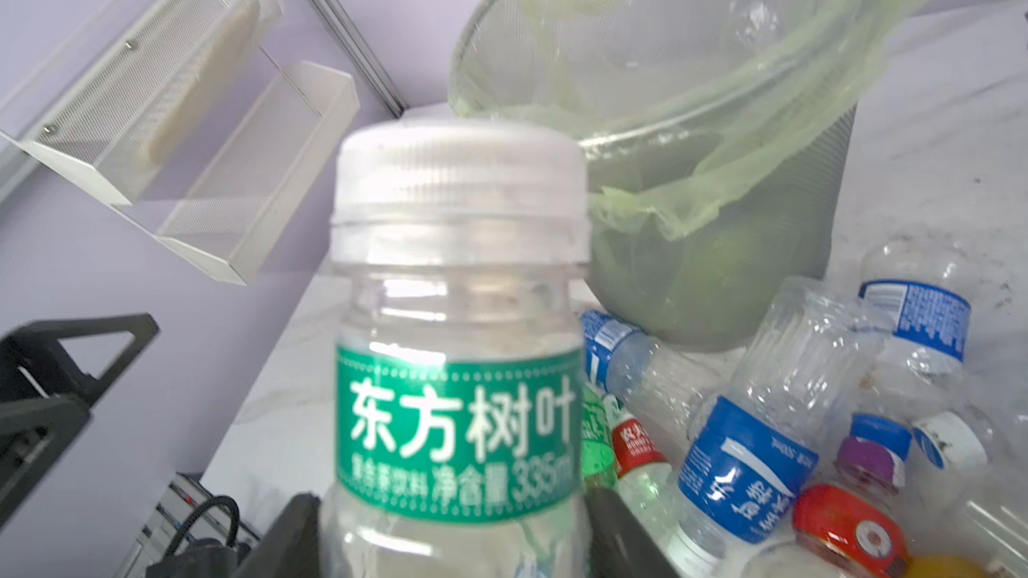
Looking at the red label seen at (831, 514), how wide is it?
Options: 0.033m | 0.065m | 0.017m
0.033m
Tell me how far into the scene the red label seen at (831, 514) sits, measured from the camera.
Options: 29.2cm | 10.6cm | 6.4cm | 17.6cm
29.2cm
